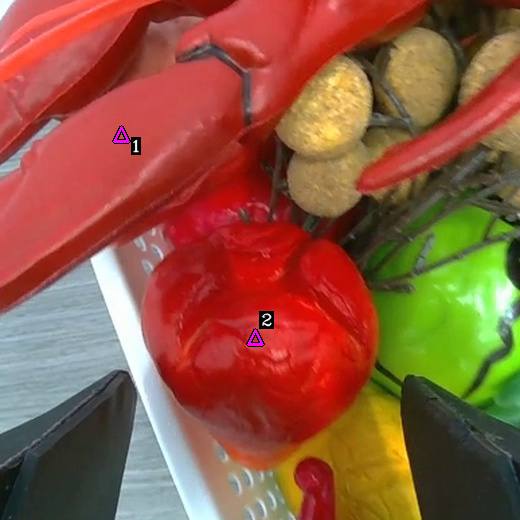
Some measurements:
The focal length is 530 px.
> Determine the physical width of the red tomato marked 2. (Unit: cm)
5.4 cm
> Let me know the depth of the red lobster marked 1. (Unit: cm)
9.8 cm
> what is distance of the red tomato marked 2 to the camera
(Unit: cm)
11.5 cm
